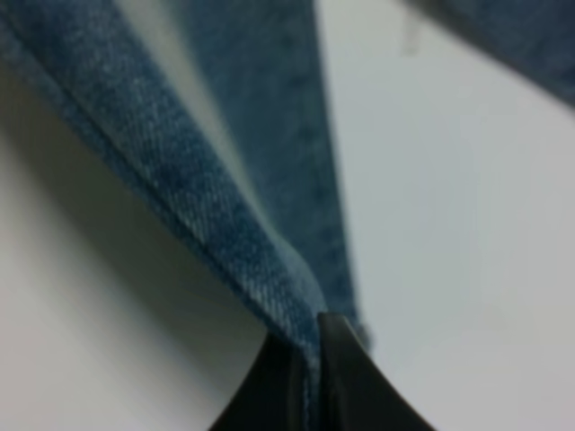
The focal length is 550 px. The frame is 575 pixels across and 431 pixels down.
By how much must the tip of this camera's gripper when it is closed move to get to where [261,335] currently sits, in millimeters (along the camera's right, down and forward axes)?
(-16, 27, 144)

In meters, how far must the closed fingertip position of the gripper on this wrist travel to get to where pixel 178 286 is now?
0.14

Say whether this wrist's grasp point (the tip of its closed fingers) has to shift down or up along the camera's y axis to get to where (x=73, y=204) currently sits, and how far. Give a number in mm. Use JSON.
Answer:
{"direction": "up", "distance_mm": 35}

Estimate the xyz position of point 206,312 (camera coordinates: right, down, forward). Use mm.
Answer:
(-39, 44, 254)

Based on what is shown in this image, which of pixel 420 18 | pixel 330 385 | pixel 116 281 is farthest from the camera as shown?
pixel 420 18

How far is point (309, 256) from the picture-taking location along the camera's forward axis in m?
0.27

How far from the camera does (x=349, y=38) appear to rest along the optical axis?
10.51 inches

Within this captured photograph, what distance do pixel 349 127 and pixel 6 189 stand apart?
155mm

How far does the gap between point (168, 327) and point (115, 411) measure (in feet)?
0.14

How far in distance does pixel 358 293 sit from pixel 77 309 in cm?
13.3

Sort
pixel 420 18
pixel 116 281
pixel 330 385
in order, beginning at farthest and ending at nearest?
pixel 420 18 > pixel 116 281 > pixel 330 385

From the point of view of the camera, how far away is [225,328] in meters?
0.26

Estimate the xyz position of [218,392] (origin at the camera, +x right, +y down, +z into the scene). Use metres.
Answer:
(-0.034, 0.083, 0.260)

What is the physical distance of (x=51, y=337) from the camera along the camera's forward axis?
9.21 inches

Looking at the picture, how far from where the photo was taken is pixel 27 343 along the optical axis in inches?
9.11

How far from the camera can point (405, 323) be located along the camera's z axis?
0.961 ft

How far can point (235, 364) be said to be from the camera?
0.857ft

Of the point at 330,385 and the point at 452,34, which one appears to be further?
the point at 452,34

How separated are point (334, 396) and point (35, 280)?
18.1cm

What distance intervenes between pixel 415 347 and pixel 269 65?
0.546 feet

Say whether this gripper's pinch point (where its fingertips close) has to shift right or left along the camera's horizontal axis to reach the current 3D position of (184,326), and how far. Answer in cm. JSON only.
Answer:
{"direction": "left", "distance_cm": 5.1}

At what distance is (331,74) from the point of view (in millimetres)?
265

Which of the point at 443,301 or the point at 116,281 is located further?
the point at 443,301

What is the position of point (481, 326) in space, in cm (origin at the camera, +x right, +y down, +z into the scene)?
(10.8, 6.1, 31.0)

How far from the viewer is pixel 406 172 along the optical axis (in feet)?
0.94
